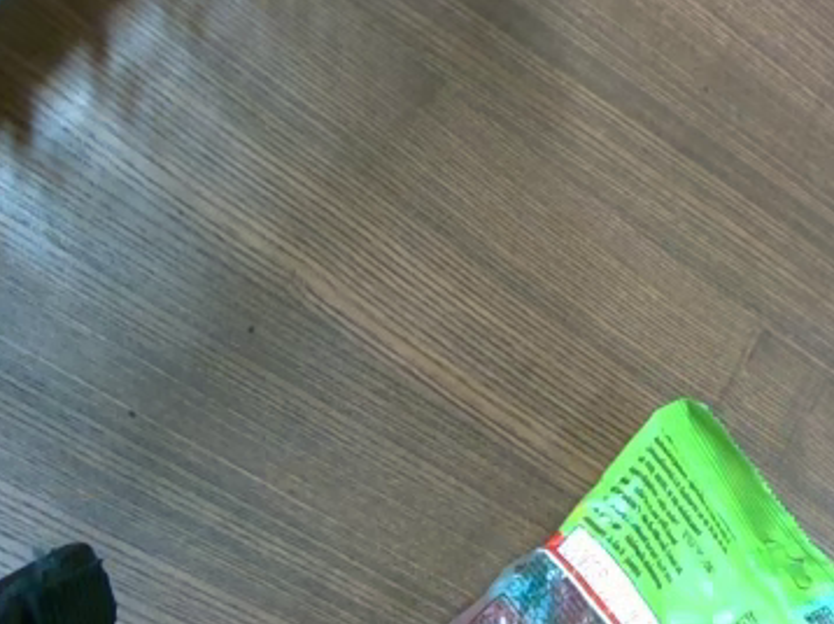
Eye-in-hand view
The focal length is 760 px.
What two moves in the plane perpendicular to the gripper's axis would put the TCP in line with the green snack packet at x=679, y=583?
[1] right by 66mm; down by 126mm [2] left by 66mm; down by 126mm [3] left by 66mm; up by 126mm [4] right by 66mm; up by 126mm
1
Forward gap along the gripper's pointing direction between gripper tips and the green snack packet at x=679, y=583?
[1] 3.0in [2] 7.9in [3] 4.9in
3
